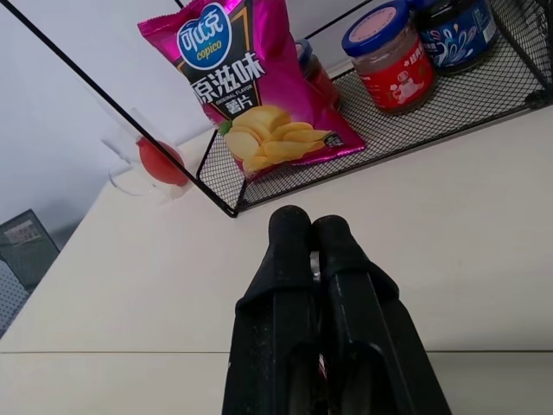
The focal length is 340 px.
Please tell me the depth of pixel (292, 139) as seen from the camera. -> 30.9 cm
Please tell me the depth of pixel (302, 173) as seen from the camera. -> 34.9 cm
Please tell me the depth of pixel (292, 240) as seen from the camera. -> 8.3 cm
